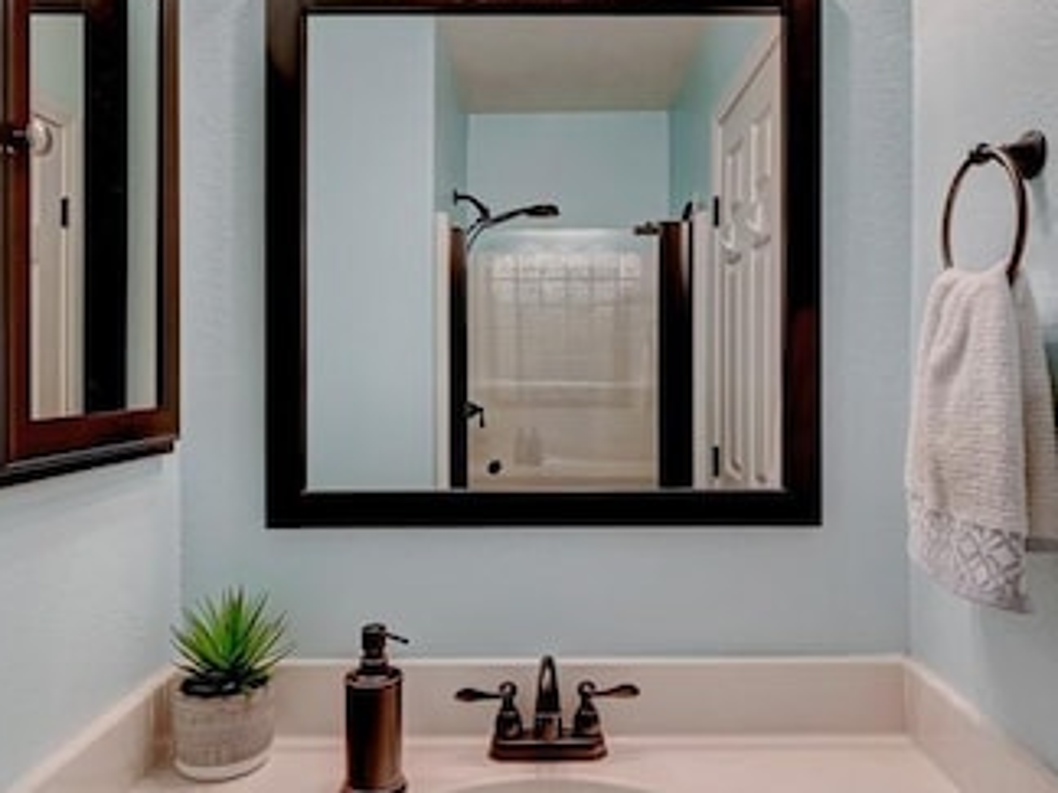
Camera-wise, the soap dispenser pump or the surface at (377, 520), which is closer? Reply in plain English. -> Looks like the soap dispenser pump.
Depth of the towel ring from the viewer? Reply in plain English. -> It's 99 cm away.
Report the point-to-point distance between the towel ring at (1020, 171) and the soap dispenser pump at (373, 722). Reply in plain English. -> It comes to 78 cm.
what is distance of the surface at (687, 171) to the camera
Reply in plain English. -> Roughly 128 cm from the viewpoint.
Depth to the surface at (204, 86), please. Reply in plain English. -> That's 127 cm.
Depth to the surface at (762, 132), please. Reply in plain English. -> About 128 cm.
